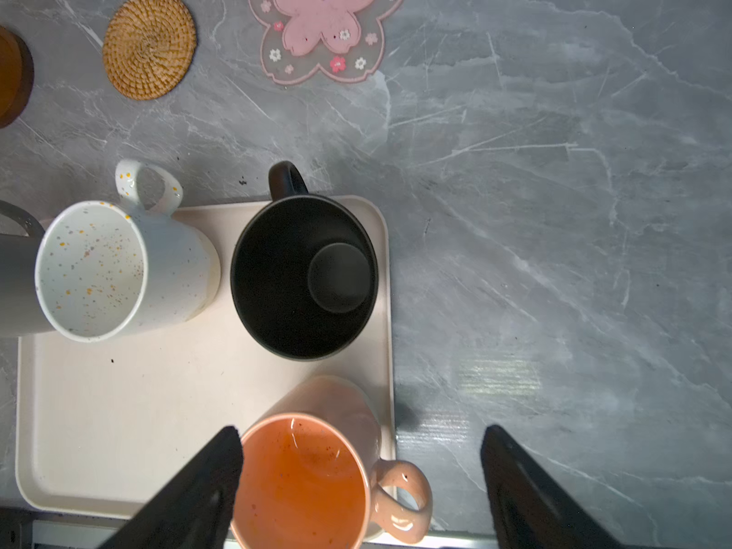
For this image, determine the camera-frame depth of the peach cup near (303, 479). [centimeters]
The depth is 25.0 cm.
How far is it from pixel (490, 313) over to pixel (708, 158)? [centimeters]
I get 19.8 cm.
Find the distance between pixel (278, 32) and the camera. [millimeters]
Estimated at 290 mm.
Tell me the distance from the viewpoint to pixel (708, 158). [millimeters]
It's about 240 mm away.
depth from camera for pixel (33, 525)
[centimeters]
It's roughly 32.0 cm from the lens.
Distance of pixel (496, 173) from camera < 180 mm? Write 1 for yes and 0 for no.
0
